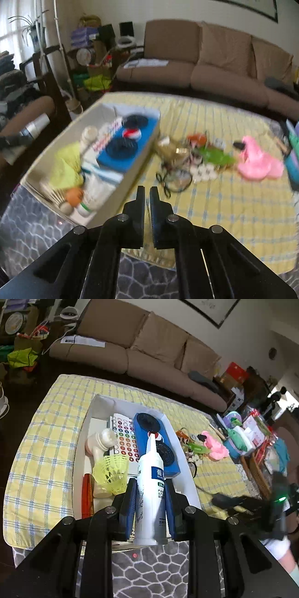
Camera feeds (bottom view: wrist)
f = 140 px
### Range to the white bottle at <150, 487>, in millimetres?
about 104mm

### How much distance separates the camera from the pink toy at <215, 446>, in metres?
about 0.503m

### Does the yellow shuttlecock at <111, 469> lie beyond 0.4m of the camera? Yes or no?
no

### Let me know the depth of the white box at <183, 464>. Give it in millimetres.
about 295mm

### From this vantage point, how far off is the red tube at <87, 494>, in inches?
about 8.2in

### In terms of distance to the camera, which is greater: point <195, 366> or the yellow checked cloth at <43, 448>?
point <195, 366>

